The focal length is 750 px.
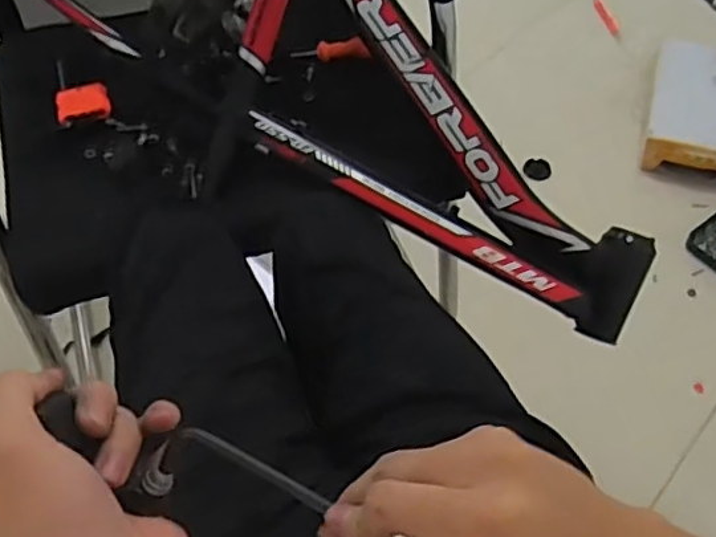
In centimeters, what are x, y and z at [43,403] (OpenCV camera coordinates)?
(-12.5, 5.4, 31.0)

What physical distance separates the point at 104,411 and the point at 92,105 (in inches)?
23.93

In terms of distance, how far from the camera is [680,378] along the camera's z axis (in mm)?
1176

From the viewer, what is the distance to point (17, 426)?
0.955 feet

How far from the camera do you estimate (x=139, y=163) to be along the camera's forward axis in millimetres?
806

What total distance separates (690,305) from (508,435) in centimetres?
106.4

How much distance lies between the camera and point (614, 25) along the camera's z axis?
1700mm

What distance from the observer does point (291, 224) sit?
70.6 centimetres

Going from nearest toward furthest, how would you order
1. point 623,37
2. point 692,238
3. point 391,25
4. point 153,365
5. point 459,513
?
1. point 459,513
2. point 153,365
3. point 391,25
4. point 692,238
5. point 623,37

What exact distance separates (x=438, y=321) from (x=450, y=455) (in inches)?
12.69

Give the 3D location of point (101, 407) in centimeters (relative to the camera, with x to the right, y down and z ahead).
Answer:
(-10.7, 5.9, 32.4)

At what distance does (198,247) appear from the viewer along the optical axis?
0.628 metres

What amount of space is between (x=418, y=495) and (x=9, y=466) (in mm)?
148

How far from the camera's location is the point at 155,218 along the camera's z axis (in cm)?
65.3

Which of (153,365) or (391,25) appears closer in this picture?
(153,365)

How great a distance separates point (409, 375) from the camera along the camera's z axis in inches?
21.95

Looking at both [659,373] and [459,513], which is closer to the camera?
[459,513]

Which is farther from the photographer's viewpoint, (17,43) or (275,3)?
(17,43)

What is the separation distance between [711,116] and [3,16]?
116.8 cm

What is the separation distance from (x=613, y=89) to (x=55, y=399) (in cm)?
150.3

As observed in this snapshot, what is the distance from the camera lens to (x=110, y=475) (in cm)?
31.3

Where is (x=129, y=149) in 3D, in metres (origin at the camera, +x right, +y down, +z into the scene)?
(-0.240, -0.126, 0.815)

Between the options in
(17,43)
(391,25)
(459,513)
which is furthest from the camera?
(17,43)
